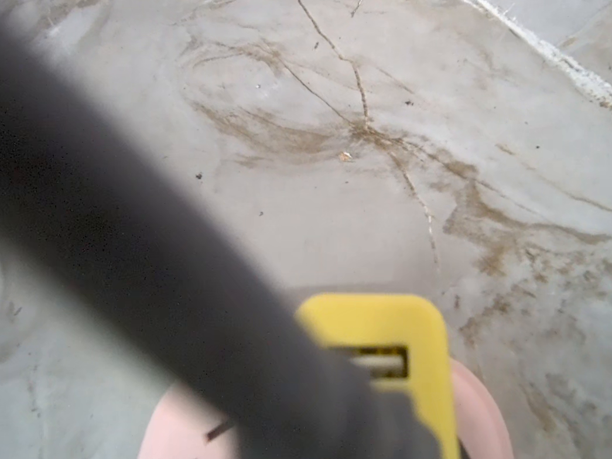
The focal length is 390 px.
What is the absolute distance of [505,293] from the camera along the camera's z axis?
13.2cm

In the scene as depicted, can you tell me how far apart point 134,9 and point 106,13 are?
0.64 inches

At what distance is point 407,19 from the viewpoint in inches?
7.52

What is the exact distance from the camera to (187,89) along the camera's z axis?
0.668 feet

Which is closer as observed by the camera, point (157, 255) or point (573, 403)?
point (157, 255)

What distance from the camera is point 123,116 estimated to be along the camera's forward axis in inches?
8.08

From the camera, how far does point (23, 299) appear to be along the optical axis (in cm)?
17.7

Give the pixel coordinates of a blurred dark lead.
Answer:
(56, 173)

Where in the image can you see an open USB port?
[382,363]

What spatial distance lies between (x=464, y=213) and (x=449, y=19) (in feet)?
0.333

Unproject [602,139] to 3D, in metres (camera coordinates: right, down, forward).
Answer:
(0.122, -0.035, 0.143)

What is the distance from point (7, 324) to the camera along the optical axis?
0.174 m

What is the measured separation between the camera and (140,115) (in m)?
0.204

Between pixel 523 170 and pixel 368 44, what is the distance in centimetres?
9.5

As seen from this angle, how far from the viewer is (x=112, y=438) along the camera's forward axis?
0.148 meters

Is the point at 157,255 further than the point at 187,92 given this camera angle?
No

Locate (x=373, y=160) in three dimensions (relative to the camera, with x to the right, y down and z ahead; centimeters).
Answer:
(3.0, -2.8, 16.4)

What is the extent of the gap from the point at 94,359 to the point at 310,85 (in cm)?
13.6

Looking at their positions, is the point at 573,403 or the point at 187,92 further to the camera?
the point at 187,92
